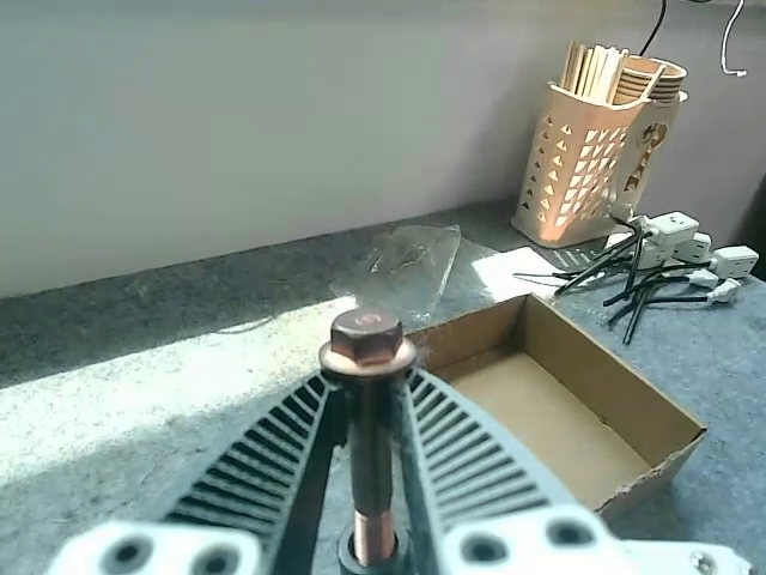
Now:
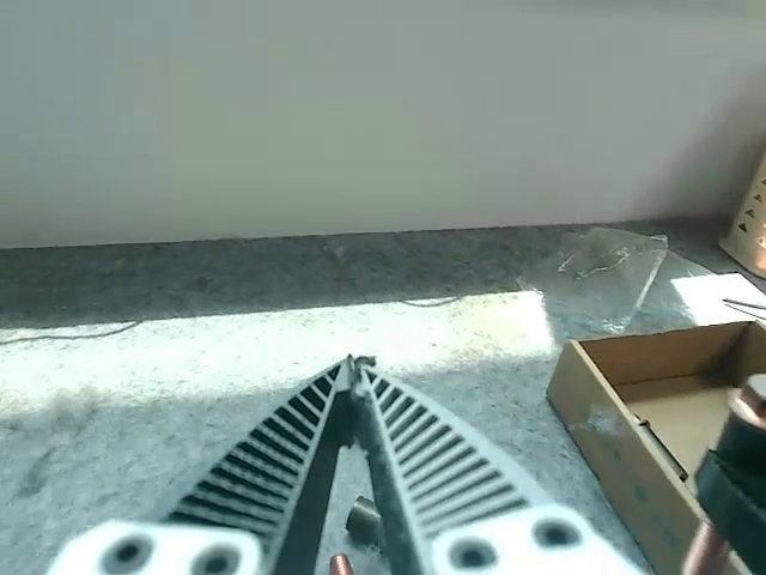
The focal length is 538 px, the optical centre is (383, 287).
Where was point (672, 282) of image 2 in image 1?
[471, 264]
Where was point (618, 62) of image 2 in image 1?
[388, 71]
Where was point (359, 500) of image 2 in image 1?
hidden
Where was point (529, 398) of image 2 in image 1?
hidden
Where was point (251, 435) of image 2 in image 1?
on the gripper
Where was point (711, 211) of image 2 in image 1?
[502, 193]
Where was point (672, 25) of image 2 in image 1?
[430, 32]
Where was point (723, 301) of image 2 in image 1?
[514, 275]
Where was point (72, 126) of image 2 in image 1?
out of view
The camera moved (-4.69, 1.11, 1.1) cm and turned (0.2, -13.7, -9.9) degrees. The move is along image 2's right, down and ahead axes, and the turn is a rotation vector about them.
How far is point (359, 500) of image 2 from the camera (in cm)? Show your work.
Match in image 1: hidden, so can't triangulate
Depth by eye ≈ 27.2 cm
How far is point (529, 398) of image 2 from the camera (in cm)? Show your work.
Match in image 1: hidden, so can't triangulate
Depth by eye ≈ 36.0 cm
